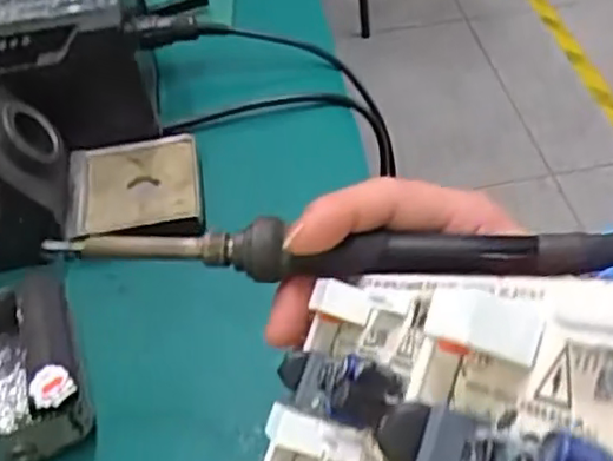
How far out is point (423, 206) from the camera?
0.872ft

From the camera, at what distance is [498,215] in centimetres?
27.2

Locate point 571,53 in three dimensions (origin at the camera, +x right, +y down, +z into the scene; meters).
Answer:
(0.633, -0.423, 1.768)

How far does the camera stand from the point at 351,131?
492 millimetres

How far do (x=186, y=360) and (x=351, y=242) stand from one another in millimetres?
131

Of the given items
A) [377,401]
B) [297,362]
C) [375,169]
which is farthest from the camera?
[375,169]

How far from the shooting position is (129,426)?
1.108 ft

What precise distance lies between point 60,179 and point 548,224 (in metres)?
1.152

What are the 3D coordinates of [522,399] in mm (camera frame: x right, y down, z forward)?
(40, 31, 139)

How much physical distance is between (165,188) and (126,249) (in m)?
0.153

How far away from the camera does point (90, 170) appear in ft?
1.455

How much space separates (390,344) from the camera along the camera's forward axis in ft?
0.700

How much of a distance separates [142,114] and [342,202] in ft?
0.712

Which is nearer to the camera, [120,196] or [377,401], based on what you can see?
[377,401]

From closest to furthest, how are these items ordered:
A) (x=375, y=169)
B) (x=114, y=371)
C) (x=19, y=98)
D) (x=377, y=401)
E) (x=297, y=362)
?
(x=377, y=401), (x=297, y=362), (x=114, y=371), (x=19, y=98), (x=375, y=169)

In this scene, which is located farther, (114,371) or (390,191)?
(114,371)

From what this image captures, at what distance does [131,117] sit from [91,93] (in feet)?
0.084

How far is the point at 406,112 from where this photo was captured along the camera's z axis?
1.497 meters

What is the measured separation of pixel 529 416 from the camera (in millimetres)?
135

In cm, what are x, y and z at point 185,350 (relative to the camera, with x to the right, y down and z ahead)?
(-5.5, 5.5, 36.0)

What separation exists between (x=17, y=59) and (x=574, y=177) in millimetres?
1232

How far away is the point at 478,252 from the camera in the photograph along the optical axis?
0.261 meters

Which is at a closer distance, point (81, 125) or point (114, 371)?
point (114, 371)
